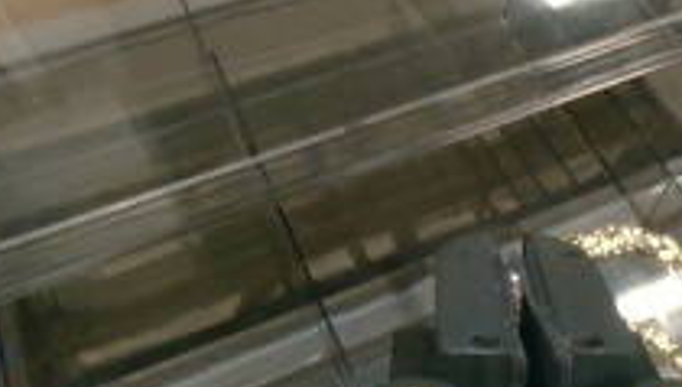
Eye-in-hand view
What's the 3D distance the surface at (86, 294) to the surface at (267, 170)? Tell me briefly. Straight-line distance, the surface at (86, 294) to the surface at (267, 170): 11.7cm.
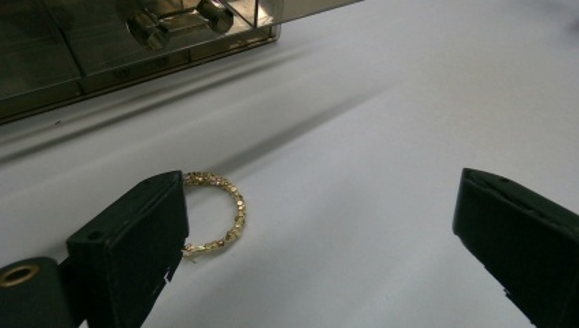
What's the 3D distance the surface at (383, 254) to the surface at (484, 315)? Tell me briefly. Straight-line distance, the surface at (383, 254) to the surface at (484, 315): 5.0cm.
